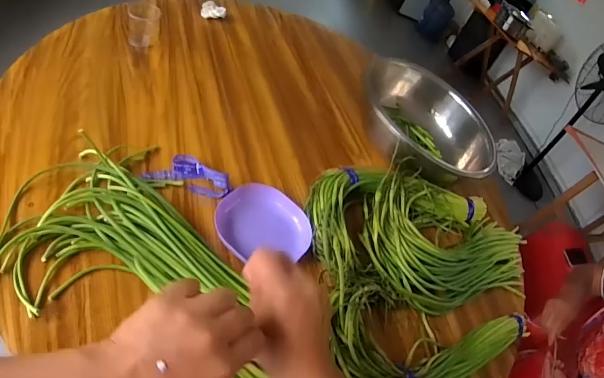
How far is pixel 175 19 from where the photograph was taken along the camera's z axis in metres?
0.859

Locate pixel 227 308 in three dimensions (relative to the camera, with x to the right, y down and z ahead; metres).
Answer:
(-0.052, 0.087, 0.287)

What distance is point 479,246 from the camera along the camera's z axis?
73.8 cm

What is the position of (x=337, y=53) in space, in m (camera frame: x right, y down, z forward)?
(0.103, -0.358, 1.064)

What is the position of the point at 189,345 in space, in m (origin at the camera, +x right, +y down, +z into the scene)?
(-0.073, 0.106, 0.257)

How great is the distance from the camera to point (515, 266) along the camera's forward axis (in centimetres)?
78.2

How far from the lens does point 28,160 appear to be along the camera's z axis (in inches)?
19.48

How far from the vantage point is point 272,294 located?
0.338 m

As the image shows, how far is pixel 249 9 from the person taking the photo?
1.012m

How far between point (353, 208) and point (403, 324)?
210 mm

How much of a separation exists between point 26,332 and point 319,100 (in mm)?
692

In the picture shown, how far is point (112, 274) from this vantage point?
1.497 feet

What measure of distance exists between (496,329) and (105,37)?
902 mm

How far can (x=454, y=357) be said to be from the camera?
21.53 inches

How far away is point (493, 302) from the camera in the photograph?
28.49 inches
